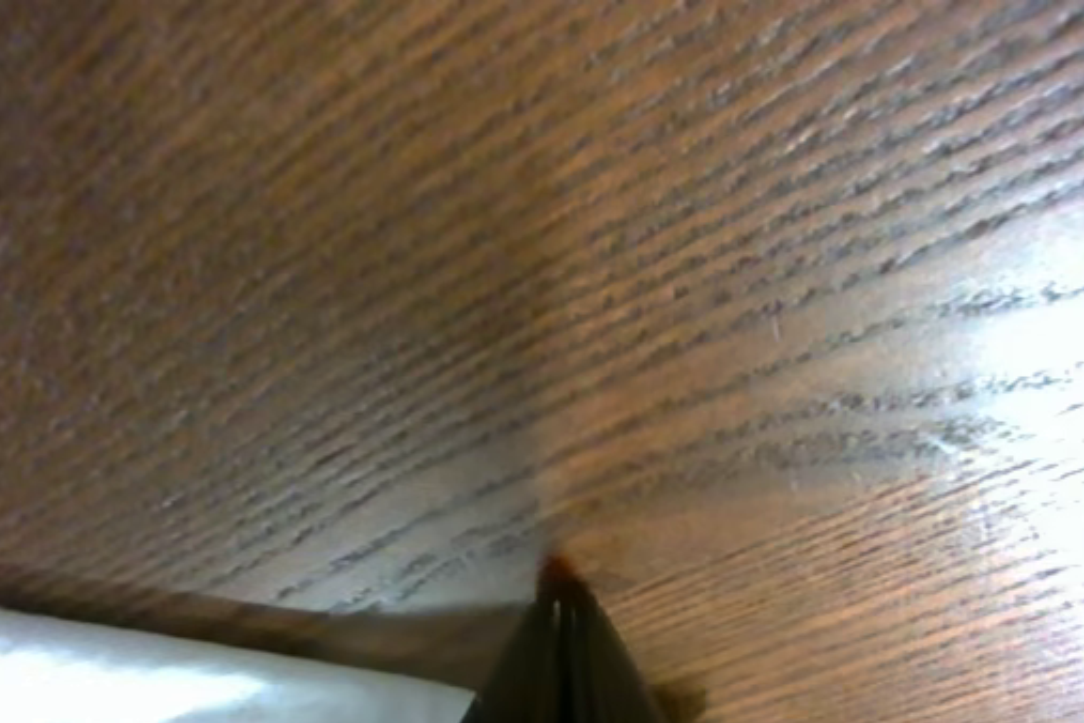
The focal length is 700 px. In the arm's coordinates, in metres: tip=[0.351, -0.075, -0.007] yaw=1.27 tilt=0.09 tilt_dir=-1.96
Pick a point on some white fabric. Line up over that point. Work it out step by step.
White fabric: pixel (20, 691)
Where the gripper would land: (562, 624)
Error right in the image ≈ -0.089 m
Error up in the image ≈ -0.021 m
Image right, in the arm's axes = (cos(yaw), sin(yaw)) = (cos(1.27), sin(1.27)) = (0.296, 0.955)
Image up, in the arm's axes = (-sin(yaw), cos(yaw)) = (-0.955, 0.296)
Move = error right × image right + error up × image up = -0.089 × (0.296, 0.955) + (-0.021) × (-0.955, 0.296) = (-0.006, -0.091) m
Goal = tip + move = (0.351, -0.075) + (-0.006, -0.091) = (0.345, -0.166) m
Distance to move = √((-0.006)² + (-0.091)²) = 0.091 m
Lined up already (within 0.02 m)? 0.091 ≥ 0.02, so no
